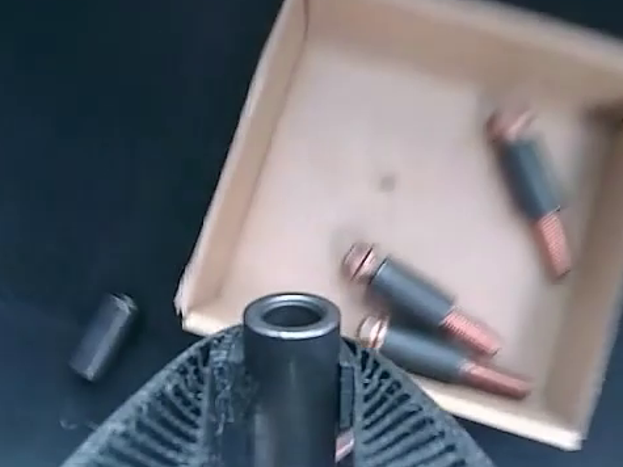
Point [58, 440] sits 0.28 metres from the camera.
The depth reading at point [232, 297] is 0.28 metres.
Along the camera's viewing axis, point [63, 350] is 0.29 metres out.
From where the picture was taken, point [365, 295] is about 0.28 metres away.
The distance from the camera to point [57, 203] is 0.30 metres.
